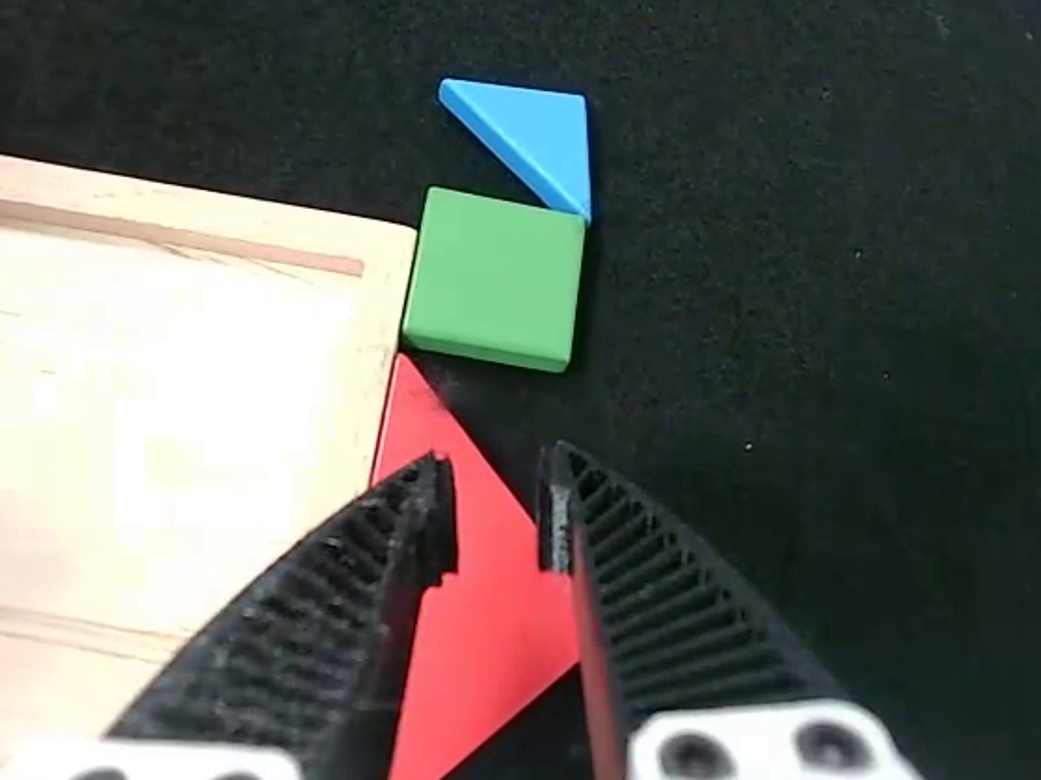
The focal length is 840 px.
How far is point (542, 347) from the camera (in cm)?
17.4
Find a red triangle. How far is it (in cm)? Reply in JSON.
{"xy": [498, 639], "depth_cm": 15.7}
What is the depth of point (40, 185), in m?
0.175
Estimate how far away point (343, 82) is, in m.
0.201
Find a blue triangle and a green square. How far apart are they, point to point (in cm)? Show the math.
Blue triangle: pixel (535, 127), depth ≈ 19.4 cm
Green square: pixel (492, 293), depth ≈ 17.7 cm
Gap in the image plane ≈ 4.0 cm
Depth gap = 19.4 - 17.7 = 1.7 cm
Total distance = √(gap in the image plane² + depth gap²) = √(4.0² + 1.7²) = 4.3 cm
